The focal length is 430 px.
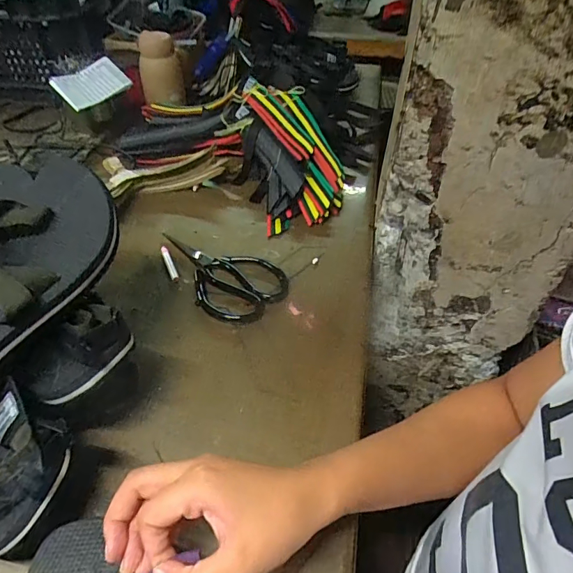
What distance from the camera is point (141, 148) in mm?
701

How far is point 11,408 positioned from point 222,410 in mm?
166

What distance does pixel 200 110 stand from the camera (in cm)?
70.9

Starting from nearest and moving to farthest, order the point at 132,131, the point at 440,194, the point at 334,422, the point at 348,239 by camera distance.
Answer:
the point at 334,422
the point at 440,194
the point at 348,239
the point at 132,131

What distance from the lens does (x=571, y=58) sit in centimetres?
33.5

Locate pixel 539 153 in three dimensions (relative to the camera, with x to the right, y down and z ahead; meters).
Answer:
(0.228, -0.120, 0.389)

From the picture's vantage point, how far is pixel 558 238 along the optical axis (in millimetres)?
445

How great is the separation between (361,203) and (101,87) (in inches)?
18.07

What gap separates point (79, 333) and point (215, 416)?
0.142 meters

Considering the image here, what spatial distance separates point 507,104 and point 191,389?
1.235ft

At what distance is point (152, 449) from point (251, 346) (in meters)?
0.135

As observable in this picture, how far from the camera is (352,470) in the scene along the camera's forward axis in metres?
0.285

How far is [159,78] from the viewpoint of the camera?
2.667 ft

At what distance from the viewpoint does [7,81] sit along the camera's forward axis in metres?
0.861

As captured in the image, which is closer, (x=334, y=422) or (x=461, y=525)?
(x=461, y=525)

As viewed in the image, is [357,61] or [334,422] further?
[357,61]

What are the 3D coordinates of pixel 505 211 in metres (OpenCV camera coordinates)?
(0.220, -0.076, 0.436)

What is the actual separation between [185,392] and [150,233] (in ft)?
0.825

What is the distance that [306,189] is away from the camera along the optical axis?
1.947 feet

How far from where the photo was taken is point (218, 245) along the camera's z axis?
55.8 centimetres

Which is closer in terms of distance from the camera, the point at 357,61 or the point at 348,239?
the point at 348,239

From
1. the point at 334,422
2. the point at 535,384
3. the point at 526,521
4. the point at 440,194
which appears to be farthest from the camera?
the point at 440,194

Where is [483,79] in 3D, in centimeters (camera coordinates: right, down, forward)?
(16.3, -17.1, 35.8)
